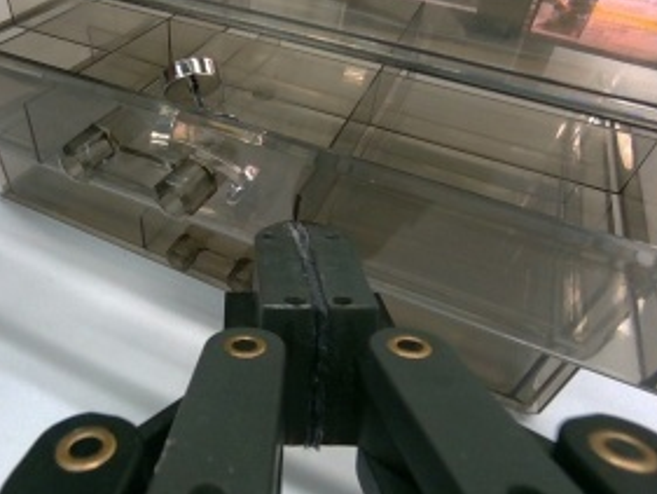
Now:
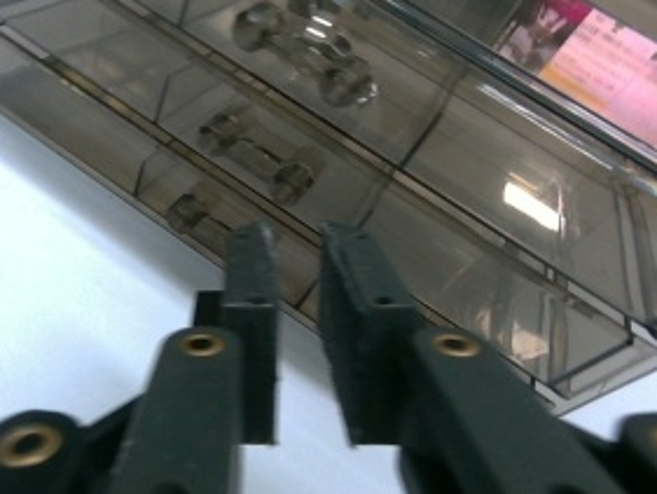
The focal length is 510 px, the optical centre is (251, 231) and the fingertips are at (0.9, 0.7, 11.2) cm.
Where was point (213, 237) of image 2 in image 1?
[216, 266]
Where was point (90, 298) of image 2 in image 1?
[118, 345]
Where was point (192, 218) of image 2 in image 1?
[189, 256]
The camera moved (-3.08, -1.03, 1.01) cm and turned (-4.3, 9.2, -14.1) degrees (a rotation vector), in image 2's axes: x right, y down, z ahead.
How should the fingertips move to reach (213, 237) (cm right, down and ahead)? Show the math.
Match in image 1: (216, 266)
Lens distortion: small
Corrected for the turn = (216, 266) rotated by (4.3, -9.2, 14.1) degrees = (130, 208)
Shift in x = 130 − 213 = -83 px
Pixels from centre = 130 − 251 = -121 px
Depth = (focal length × move right − pixels from centre × move ahead) ÷ shift = (510 × (-3.08) − (-121) × 1.01) ÷ (-83) = (-1570.8 − (-122.21)) ÷ (-83) = -1448.59 ÷ (-83) = 17.5 cm
Right of the camera = (x − centre x) × depth ÷ focal length = (213 − 251) × 17.5 ÷ 510 = -1.3 cm
Down from the camera = (y − centre y) × depth ÷ focal length = (237 − 231) × 17.5 ÷ 510 = 0.2 cm
From the fingertips = (right, down, depth) − fingertips = (-1.3, 0.2, 17.5) − (0.9, 0.7, 11.2) = (-2.2, -0.5, 6.3) cm
Between the fingers? no
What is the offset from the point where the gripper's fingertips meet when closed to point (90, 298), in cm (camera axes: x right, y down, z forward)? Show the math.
Match in image 1: (118, 345)
Lens distortion: small
Corrected for the turn = (118, 345) rotated by (4.3, -9.2, 14.1) degrees = (8, 264)
Shift in x = 8 − 90 = -82 px
Pixels from centre = 8 − 251 = -243 px
Depth = (focal length × move right − pixels from centre × move ahead) ÷ shift = (510 × (-3.08) − (-243) × 1.01) ÷ (-82) = (-1570.8 − (-245.43)) ÷ (-82) = -1325.37 ÷ (-82) = 16.2 cm
Right of the camera = (x − centre x) × depth ÷ focal length = (90 − 251) × 16.2 ÷ 510 = -5.1 cm
Down from the camera = (y − centre y) × depth ÷ focal length = (298 − 231) × 16.2 ÷ 510 = 2.1 cm
From the fingertips = (right, down, depth) − fingertips = (-5.1, 2.1, 16.2) − (0.9, 0.7, 11.2) = (-6.0, 1.4, 5.0) cm
Between the fingers? no
